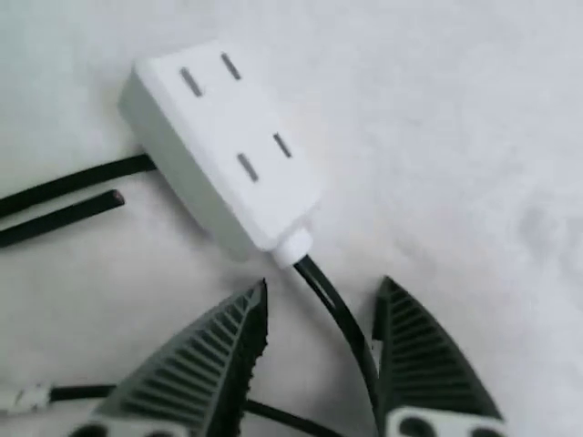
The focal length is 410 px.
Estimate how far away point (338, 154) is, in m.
0.120
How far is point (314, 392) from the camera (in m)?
0.129
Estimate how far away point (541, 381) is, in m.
0.132
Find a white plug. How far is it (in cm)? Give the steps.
Pixel: (197, 109)
Opposite edges: (166, 55), (299, 258)
Apparent span = √((299 − 166)² + (258 − 55)²) = 243 px
True span ≈ 5.9 cm
Distance from the camera = focal length × true span / apparent span = 410 × 5.9 / 243 = 10.0 cm
